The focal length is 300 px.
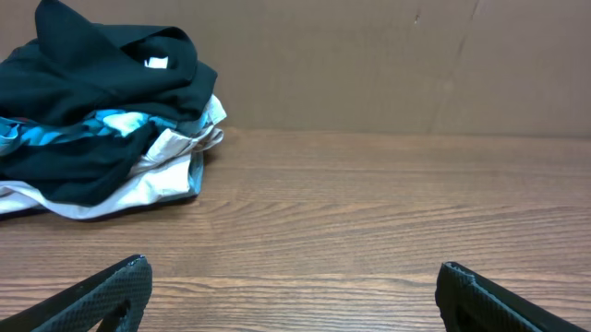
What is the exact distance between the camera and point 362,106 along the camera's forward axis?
23.69 inches

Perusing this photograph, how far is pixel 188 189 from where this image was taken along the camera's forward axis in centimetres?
37.5

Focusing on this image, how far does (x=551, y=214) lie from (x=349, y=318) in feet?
1.176

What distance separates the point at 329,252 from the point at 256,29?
387mm

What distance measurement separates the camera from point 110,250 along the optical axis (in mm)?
313

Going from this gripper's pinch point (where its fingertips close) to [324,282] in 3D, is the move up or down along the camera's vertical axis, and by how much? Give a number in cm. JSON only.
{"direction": "down", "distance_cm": 8.1}

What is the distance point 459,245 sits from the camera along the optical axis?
0.354 m

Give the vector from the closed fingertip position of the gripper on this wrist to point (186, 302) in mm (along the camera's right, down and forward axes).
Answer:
(-98, 88, 173)

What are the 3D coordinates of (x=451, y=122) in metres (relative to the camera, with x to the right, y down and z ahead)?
(0.330, -0.095, 0.636)

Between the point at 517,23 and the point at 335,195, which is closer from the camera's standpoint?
the point at 335,195

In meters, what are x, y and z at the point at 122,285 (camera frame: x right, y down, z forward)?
(-0.047, 0.032, 0.081)

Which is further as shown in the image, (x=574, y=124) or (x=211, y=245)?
(x=574, y=124)

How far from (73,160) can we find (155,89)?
111 millimetres

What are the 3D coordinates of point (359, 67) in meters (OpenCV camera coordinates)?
(0.118, -0.185, 0.558)

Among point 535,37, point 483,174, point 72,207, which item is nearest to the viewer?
point 72,207

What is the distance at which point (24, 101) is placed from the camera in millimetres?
291

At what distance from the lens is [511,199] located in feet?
1.468

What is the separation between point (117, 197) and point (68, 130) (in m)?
0.087

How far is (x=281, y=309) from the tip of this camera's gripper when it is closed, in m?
0.198

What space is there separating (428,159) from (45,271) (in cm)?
55.8

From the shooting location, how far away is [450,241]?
1.182 ft

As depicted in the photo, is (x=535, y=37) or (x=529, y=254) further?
(x=535, y=37)

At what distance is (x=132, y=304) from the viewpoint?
0.086 m

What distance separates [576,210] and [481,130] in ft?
0.869

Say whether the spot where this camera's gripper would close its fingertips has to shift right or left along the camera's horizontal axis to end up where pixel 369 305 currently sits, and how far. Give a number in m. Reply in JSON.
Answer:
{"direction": "right", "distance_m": 0.069}

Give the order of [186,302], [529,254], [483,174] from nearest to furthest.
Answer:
[186,302] → [529,254] → [483,174]

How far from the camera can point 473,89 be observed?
600 millimetres
